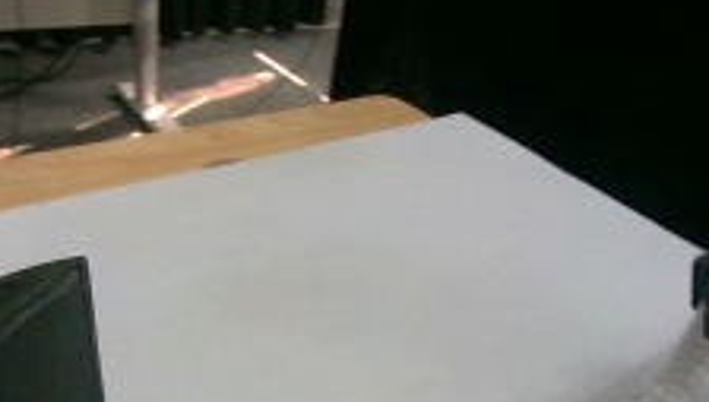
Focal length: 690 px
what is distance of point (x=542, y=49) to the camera Looks like 131 centimetres.
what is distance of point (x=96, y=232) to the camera Looks like 41 centimetres.
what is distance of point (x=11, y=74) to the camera Looks like 199 centimetres.
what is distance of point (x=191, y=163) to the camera Looks like 55 centimetres.
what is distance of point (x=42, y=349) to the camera Looks like 8 centimetres.
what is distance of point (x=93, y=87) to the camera Looks like 202 centimetres.
